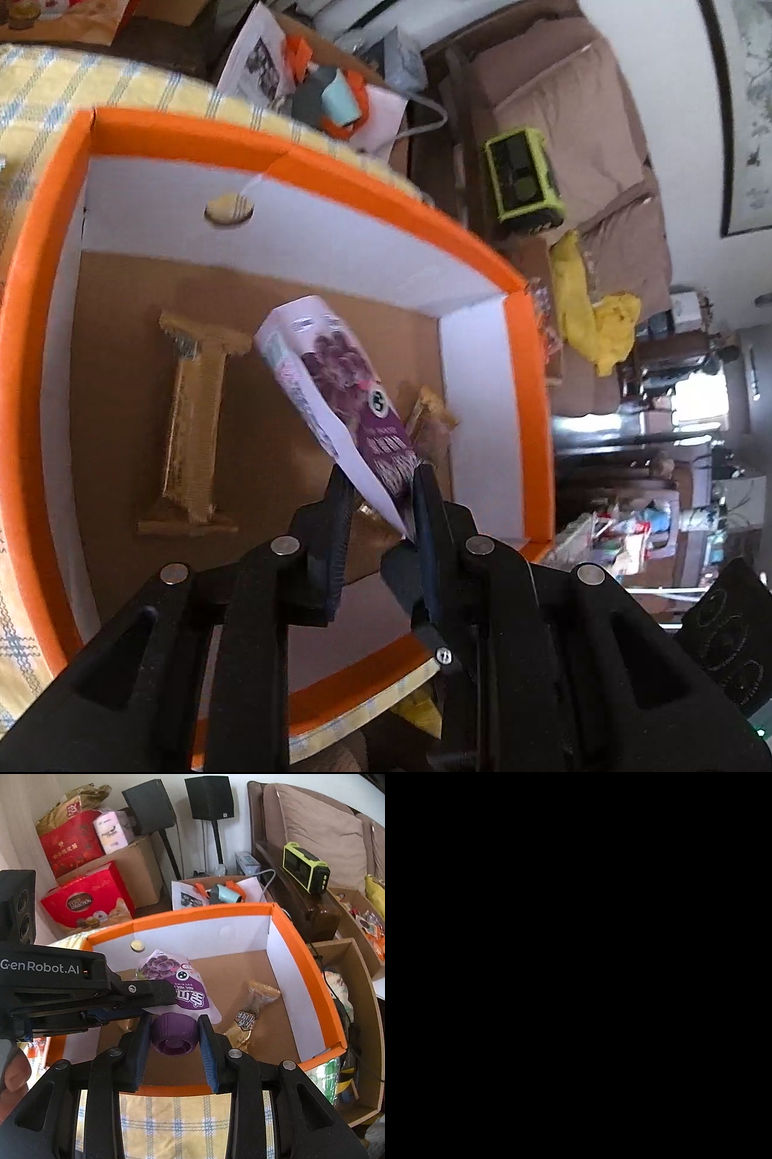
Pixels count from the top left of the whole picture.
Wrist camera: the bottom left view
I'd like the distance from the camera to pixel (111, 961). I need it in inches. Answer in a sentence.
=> Seen from the camera, pixel (111, 961) lies at a depth of 9.6 inches.
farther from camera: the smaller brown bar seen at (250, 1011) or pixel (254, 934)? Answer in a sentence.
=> Of the smaller brown bar seen at (250, 1011) and pixel (254, 934), the more remote from the camera is pixel (254, 934).
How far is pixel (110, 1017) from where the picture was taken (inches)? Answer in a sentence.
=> Seen from the camera, pixel (110, 1017) lies at a depth of 4.5 inches.
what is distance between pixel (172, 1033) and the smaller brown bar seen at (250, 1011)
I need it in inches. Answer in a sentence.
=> The Euclidean distance from pixel (172, 1033) to the smaller brown bar seen at (250, 1011) measures 3.9 inches.
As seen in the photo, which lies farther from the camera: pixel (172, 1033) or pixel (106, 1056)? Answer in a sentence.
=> Of pixel (172, 1033) and pixel (106, 1056), the camera is farther from pixel (172, 1033).
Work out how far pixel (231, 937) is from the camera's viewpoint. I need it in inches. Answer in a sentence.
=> Looking through the camera, pixel (231, 937) is about 9.1 inches away.
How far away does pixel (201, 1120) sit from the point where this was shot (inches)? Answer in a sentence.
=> In this image, the depth of pixel (201, 1120) is roughly 5.0 inches.
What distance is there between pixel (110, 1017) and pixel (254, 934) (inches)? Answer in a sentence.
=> Taking depth into account, pixel (110, 1017) and pixel (254, 934) are 7.6 inches apart.
